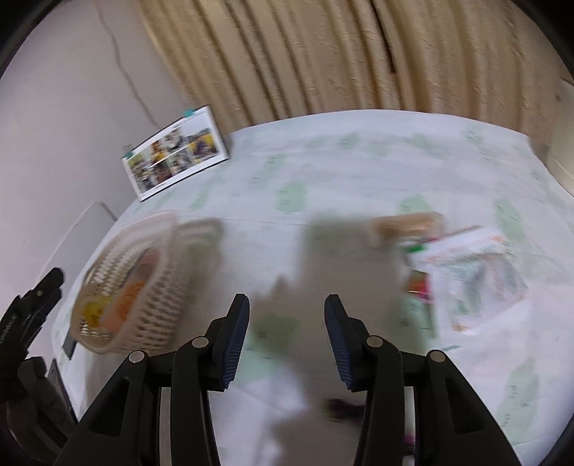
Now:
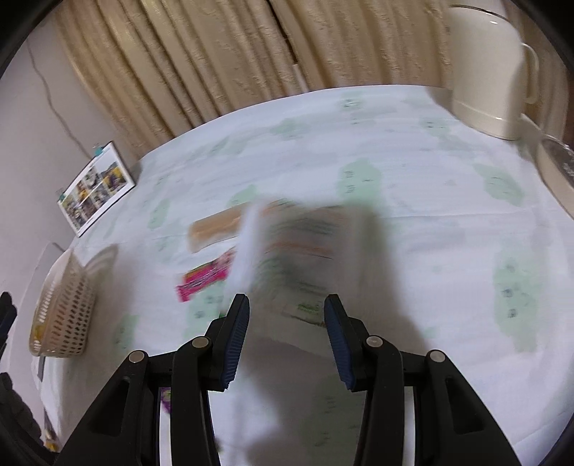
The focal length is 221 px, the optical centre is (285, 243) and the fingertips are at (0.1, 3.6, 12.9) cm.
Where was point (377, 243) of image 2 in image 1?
[528, 272]
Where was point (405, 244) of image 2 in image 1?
[542, 276]
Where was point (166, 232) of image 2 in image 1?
[317, 220]
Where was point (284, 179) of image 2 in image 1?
[451, 198]
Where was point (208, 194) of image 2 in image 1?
[366, 190]
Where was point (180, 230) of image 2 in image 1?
[343, 222]
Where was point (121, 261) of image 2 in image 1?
[234, 241]
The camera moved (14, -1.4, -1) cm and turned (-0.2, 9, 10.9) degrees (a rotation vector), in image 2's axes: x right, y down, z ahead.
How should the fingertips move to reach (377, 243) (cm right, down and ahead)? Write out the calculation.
Same point in image 1: (528, 272)
Lens distortion: too large to triangulate
Estimated depth ≈ 14.5 cm
Right of the camera ≈ 6.5 cm
Down from the camera ≈ 0.0 cm
From the fingertips = (right, down, depth) - fingertips = (6.5, 0.0, 14.5) - (0.1, 3.6, 12.9) = (6.4, -3.6, 1.6) cm
Between the fingers? no
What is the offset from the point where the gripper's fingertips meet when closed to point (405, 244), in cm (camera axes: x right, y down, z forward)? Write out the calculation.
Same point in image 1: (542, 276)
Lens distortion: too large to triangulate
Estimated depth ≈ 13.6 cm
Right of the camera ≈ 8.3 cm
Down from the camera ≈ 0.1 cm
From the fingertips = (right, down, depth) - fingertips = (8.3, 0.1, 13.6) - (0.1, 3.6, 12.9) = (8.2, -3.5, 0.7) cm
Between the fingers? no
